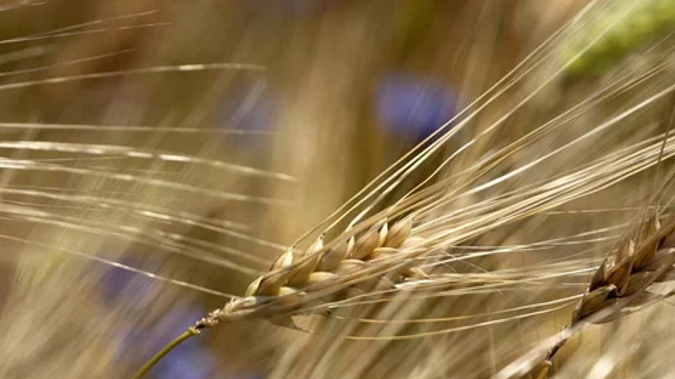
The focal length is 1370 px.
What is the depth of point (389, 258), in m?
0.39
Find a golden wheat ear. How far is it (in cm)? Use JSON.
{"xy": [635, 269], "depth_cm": 37.6}
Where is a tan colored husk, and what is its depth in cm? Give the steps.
Position in the image: (329, 273)
Edges: (198, 322), (421, 242)
Size in the image = sqrt((421 - 198)^2 + (322 - 242)^2) = 237 px
Physical size: about 6.7 cm
Distance from the camera = focal length * physical size / size in the image = 1370 * 6.7 / 237 = 38.7 cm
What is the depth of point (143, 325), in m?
0.52
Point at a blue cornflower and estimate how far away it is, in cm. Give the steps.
Position in the image: (414, 106)
Edges: (376, 102), (455, 109)
Size in the image = sqrt((455 - 376)^2 + (109 - 102)^2) = 79 px
Physical size: about 3.1 cm
Distance from the camera = focal length * physical size / size in the image = 1370 * 3.1 / 79 = 53.8 cm
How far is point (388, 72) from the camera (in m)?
0.56
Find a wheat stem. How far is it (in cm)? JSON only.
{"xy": [143, 372], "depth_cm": 39.2}
